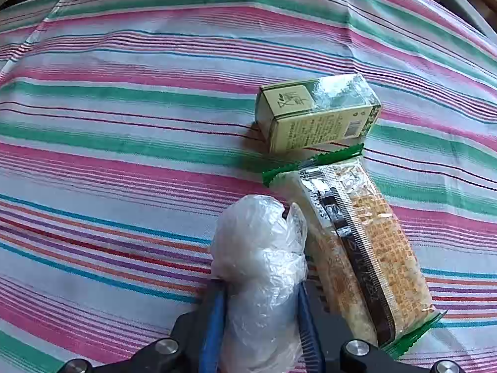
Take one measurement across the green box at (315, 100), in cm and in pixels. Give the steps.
Real size ≈ 3.5 cm
Edge pixels: (311, 78), (324, 143)
Size in the image = √((324 - 311)² + (143 - 78)²) = 66 px
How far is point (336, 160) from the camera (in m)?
0.140
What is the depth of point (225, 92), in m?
0.176
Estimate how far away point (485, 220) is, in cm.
15.0
